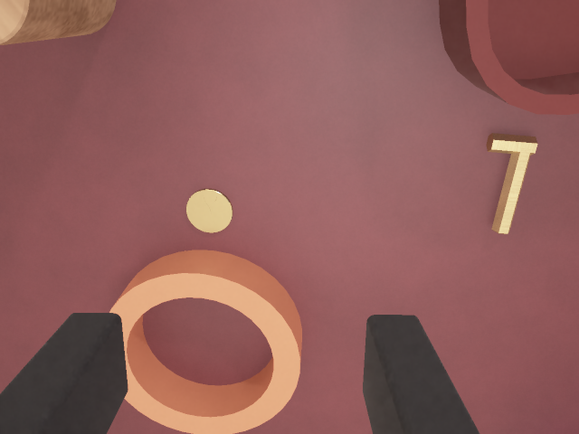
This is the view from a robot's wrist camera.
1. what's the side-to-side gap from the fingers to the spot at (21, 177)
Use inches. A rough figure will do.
It comes to 5 inches left.
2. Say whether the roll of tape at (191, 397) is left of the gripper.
yes
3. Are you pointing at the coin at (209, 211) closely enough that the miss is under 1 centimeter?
no
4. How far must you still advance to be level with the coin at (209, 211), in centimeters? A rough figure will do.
I'd say 12 centimeters.
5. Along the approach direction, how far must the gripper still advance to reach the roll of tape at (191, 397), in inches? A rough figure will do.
5 inches or so.
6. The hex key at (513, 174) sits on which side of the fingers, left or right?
Going by the photo, right.
